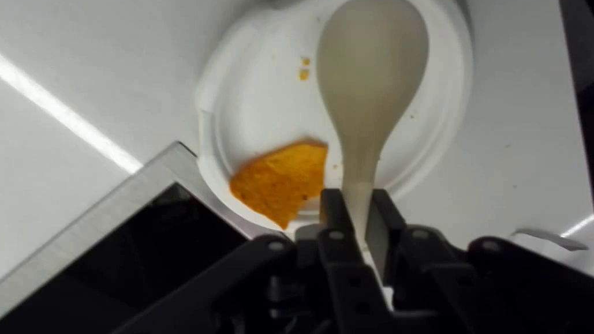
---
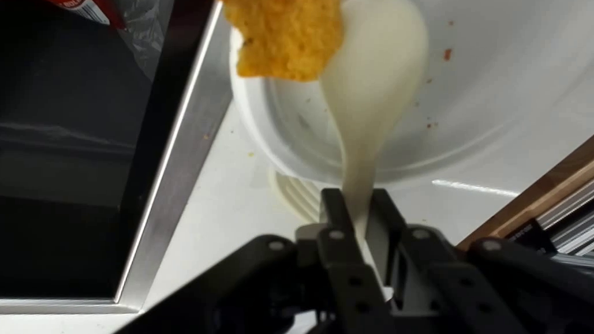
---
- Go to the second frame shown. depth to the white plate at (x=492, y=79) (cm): 19
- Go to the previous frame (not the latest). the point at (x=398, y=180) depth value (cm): 26
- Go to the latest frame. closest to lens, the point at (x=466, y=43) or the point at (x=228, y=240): point at (x=466, y=43)
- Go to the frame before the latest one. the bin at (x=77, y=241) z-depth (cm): 22
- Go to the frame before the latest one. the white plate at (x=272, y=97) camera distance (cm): 21
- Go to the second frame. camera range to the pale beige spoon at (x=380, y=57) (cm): 15
